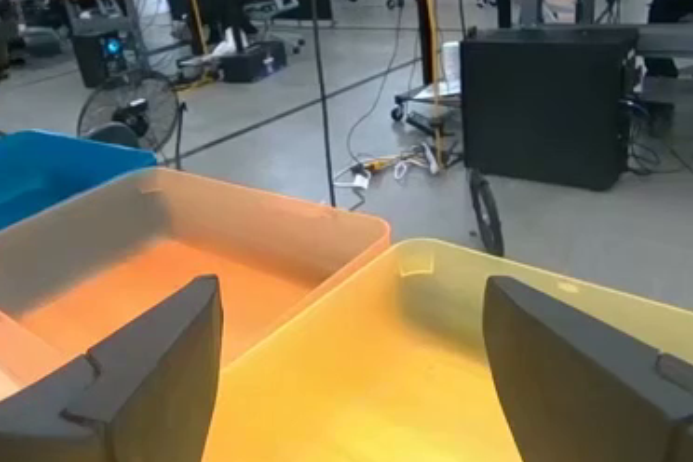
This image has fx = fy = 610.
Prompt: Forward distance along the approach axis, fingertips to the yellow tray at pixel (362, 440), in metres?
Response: 0.141 m.

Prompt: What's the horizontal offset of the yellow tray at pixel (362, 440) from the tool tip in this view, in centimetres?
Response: Right by 2.0 cm.

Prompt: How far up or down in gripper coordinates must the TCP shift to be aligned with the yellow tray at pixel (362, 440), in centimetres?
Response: Down by 16.0 cm.

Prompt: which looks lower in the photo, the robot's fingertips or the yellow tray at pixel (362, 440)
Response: The yellow tray at pixel (362, 440).

